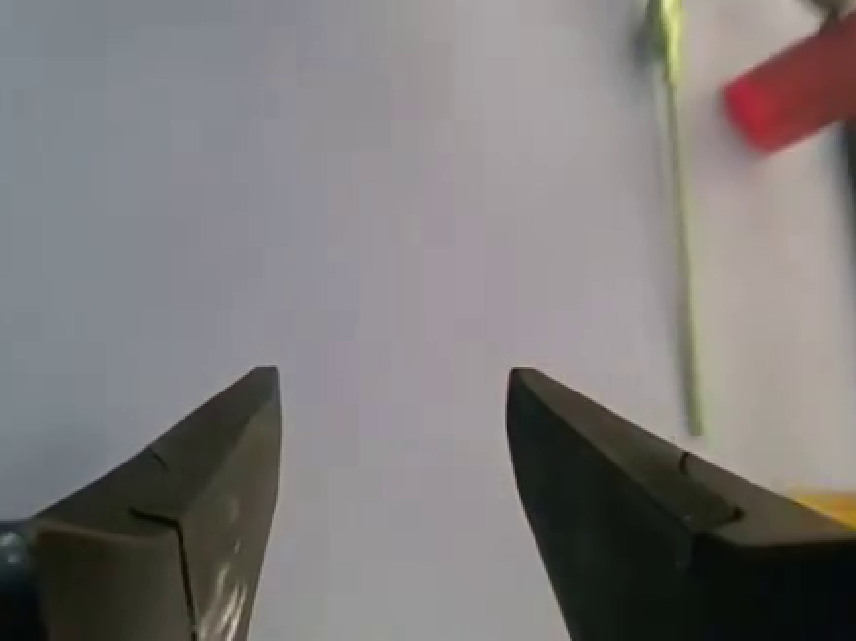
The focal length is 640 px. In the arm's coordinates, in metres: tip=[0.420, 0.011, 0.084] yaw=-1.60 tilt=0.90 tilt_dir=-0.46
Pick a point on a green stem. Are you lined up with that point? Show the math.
Green stem: at (671, 166)
Where the gripper would land if it went straight down: (234, 468)
Error right in the image ≈ 0.225 m
Error up in the image ≈ 0.171 m
Image right, in the arm's axes = (cos(yaw), sin(yaw)) = (cos(-1.60), sin(-1.60)) = (-0.029, -1.000)
Image up, in the arm's axes = (-sin(yaw), cos(yaw)) = (1.000, -0.029)
Move = error right · image right + error up · image up = 0.225 · (-0.029, -1.000) + 0.171 · (1.000, -0.029) = (0.164, -0.230) m
New position = tip + move = (0.420, 0.011) + (0.164, -0.230) = (0.584, -0.219) m
Length of the move = √(0.164² + (-0.230)²) = 0.282 m
Lined up (within 0.02 m)? 0.282 ≥ 0.02, so no
